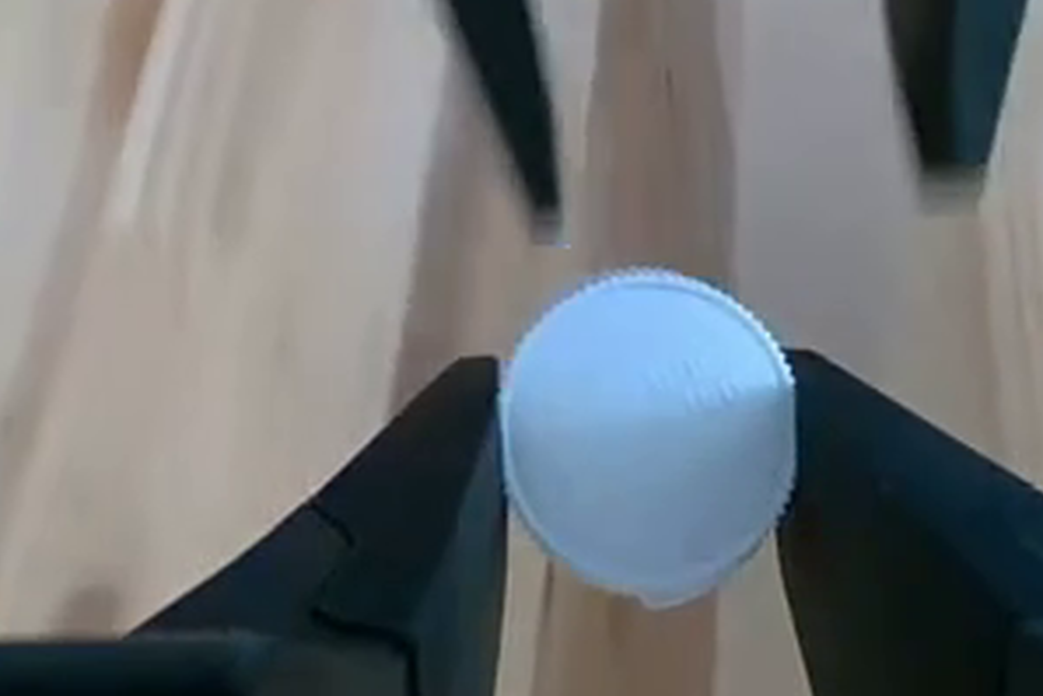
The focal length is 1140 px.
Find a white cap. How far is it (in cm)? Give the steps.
Pixel: (649, 379)
Opposite edges: (538, 322), (758, 542)
Span in the image = √((758 - 538)² + (542 - 322)²) = 311 px
Actual span ≈ 2.5 cm
Distance = focal length × actual span / span in the image = 1140 × 2.5 / 311 = 9.2 cm
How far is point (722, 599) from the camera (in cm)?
27.9
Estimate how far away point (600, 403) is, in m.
0.094
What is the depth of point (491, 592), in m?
0.088
